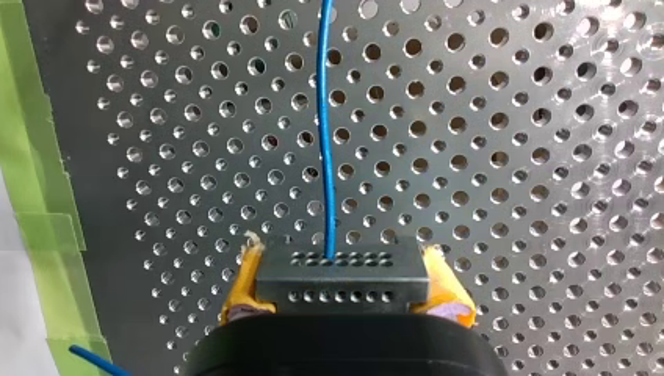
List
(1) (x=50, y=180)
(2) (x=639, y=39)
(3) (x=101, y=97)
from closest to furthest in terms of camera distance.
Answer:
(2) (x=639, y=39) < (3) (x=101, y=97) < (1) (x=50, y=180)

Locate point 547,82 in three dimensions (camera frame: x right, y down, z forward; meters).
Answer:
(0.104, -0.058, 0.231)

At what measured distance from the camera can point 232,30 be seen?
0.787ft

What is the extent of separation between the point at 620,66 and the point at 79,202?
30.4 centimetres

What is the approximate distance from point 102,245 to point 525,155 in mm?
253

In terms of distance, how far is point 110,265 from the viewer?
0.984ft

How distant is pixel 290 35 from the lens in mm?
237

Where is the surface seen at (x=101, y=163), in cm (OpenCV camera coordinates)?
(-13.6, -2.2, 27.6)

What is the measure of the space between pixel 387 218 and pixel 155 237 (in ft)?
0.464

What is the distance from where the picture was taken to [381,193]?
0.853ft

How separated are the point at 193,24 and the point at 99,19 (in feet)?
0.167

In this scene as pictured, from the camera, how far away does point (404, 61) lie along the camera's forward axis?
0.770 ft

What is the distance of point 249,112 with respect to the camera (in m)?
0.253

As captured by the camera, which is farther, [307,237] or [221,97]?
[307,237]

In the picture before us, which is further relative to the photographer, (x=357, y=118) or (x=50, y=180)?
(x=50, y=180)

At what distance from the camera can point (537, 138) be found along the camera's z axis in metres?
0.239

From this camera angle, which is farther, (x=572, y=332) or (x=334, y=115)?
(x=572, y=332)

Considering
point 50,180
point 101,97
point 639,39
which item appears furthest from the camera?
point 50,180

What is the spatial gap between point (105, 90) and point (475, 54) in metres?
0.196

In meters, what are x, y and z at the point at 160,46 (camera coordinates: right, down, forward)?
(-0.091, -0.081, 0.247)

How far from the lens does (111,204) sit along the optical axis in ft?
0.933

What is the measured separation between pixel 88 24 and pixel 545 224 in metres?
0.265

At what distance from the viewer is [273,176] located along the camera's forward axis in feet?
0.880
